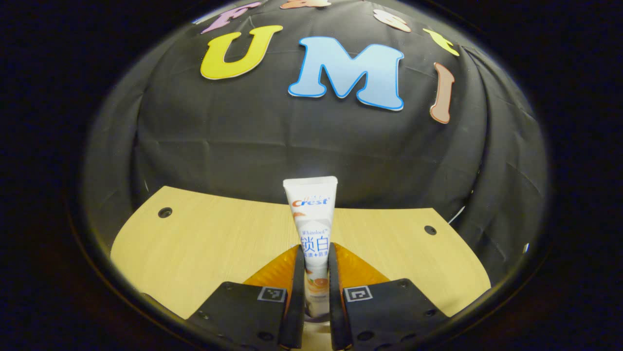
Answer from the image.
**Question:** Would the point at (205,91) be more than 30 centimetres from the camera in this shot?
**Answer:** yes

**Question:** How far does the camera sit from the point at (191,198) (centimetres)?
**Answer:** 43.8 centimetres

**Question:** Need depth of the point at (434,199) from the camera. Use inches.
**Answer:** 24.9 inches

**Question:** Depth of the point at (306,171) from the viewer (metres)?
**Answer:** 0.549 metres

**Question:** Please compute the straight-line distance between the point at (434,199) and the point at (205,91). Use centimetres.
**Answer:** 123.1 centimetres

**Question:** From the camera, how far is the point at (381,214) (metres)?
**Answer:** 0.510 metres

